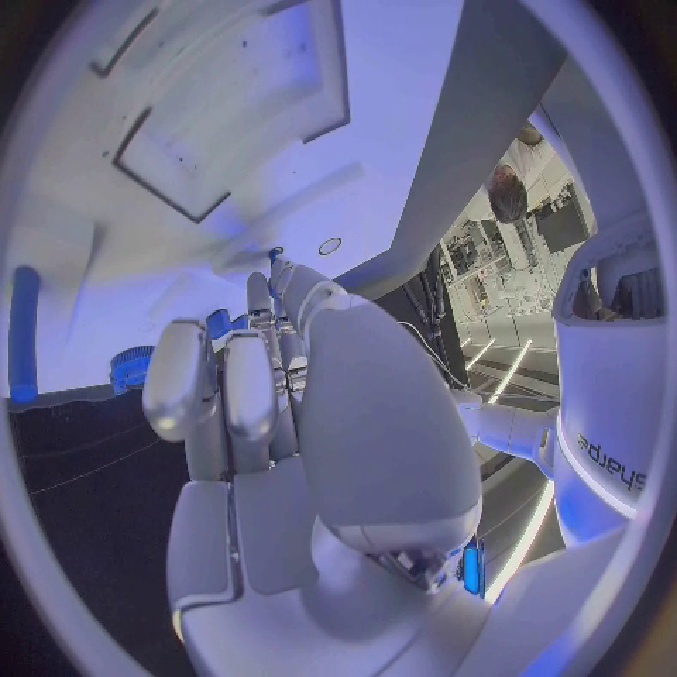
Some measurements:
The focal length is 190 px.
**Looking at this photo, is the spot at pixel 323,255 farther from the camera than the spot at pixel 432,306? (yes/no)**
no

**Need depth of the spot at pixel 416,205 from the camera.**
17.0 cm

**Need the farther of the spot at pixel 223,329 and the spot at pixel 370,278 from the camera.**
the spot at pixel 370,278

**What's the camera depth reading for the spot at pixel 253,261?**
13.0 cm

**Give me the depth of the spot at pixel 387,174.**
11.1 cm

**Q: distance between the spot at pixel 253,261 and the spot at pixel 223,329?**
6.5 cm

